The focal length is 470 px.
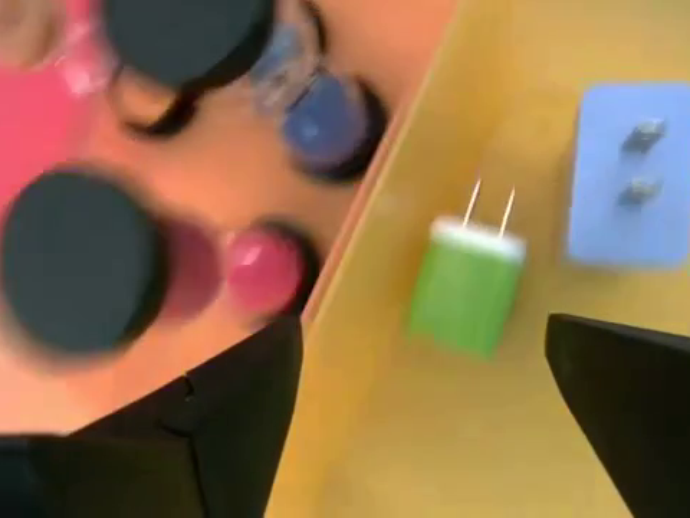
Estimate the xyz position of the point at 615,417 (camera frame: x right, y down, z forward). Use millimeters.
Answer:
(47, 28, 77)

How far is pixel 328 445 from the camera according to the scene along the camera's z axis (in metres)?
0.188

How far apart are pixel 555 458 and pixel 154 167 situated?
0.214 metres

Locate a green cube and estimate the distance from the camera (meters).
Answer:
[467,285], 0.144 meters

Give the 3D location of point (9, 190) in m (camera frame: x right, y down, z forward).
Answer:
(-0.181, -0.037, 0.268)

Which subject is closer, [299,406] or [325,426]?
[299,406]

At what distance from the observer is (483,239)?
0.467 ft

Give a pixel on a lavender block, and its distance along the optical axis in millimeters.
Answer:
(634, 171), 108 millimeters

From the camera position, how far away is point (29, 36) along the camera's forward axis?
0.158 m

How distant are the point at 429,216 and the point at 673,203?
75 mm

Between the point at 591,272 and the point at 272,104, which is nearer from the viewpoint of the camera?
the point at 272,104

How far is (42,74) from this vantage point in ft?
0.863

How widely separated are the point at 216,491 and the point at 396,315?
118 mm

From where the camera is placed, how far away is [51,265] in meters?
0.113

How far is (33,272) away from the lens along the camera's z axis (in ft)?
0.376

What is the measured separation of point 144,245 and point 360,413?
0.387ft

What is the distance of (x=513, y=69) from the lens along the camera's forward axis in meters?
0.173

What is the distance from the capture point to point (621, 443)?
0.251 feet

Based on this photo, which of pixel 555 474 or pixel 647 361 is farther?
pixel 555 474
